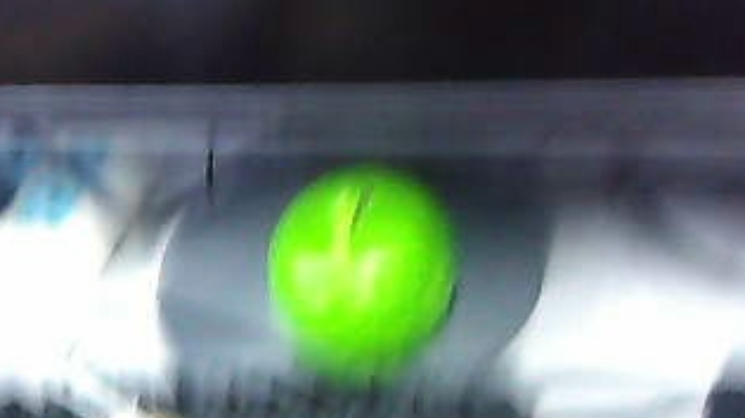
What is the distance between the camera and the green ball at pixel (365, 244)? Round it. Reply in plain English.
Looks like 17 inches.

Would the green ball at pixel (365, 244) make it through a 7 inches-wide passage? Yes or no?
yes

